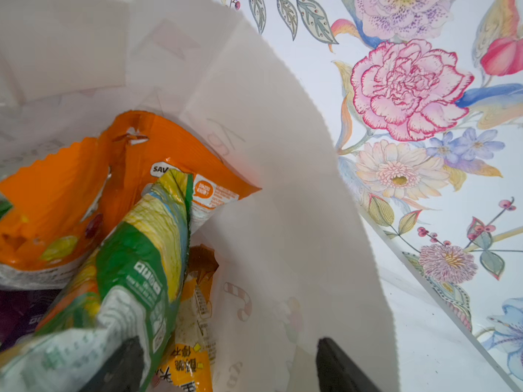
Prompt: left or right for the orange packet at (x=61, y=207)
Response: left

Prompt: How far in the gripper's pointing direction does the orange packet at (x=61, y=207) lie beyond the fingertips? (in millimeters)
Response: 42 millimeters

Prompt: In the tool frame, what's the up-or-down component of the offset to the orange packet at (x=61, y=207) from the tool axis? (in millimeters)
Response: up: 38 millimeters

